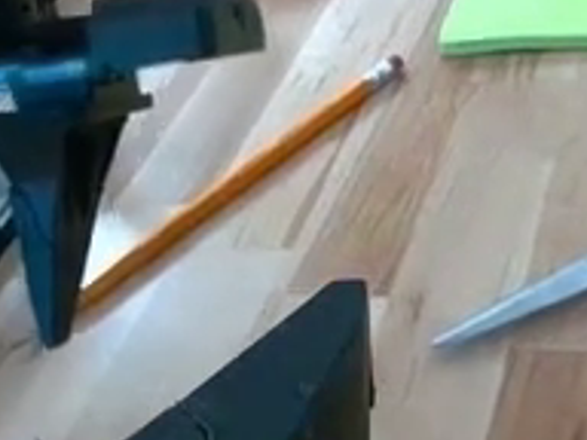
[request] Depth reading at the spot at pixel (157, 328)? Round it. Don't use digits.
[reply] fourteen inches
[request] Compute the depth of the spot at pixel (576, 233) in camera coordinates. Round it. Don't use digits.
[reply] thirteen inches
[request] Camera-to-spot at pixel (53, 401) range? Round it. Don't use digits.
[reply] fourteen inches
